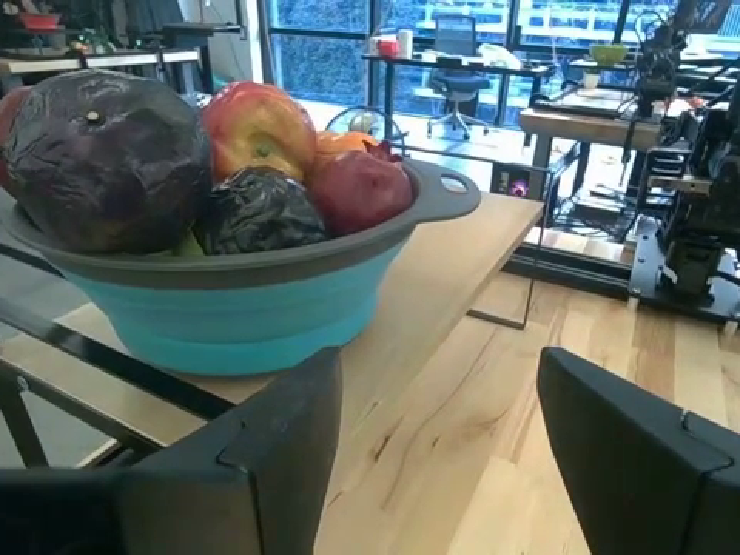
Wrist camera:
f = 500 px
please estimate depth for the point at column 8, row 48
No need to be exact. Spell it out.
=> Three thousand two hundred fifty-four millimetres
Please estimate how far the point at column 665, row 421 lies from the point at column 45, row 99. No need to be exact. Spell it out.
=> One hundred ninety-one millimetres
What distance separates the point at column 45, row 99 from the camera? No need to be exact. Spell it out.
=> One hundred sixty-six millimetres
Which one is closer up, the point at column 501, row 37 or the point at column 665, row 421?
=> The point at column 665, row 421
